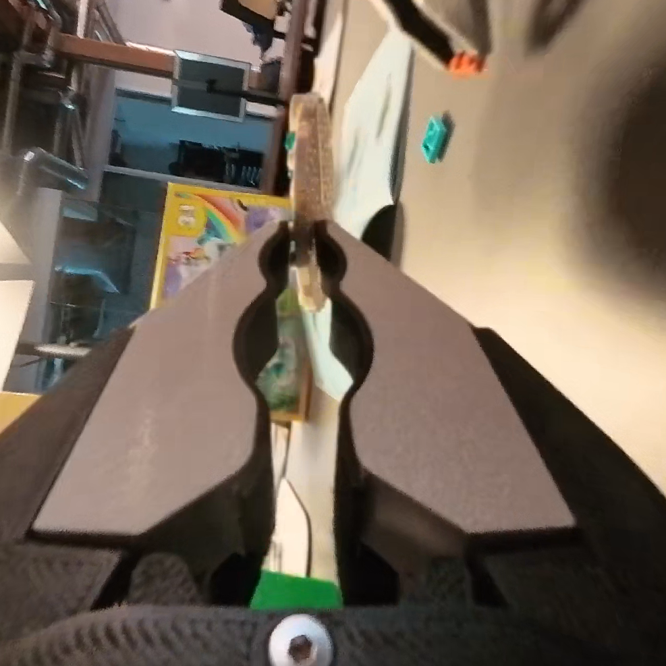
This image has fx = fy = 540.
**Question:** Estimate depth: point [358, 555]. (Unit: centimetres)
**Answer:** 26.9 cm.

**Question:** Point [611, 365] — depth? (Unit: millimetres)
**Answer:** Its depth is about 125 mm.

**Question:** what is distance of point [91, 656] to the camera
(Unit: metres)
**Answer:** Approximately 0.052 m.

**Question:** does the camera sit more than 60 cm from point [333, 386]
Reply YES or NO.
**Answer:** NO

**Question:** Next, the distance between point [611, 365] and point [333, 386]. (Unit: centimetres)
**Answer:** 26.2 cm

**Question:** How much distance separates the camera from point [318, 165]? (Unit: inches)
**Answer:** 5.4 in.

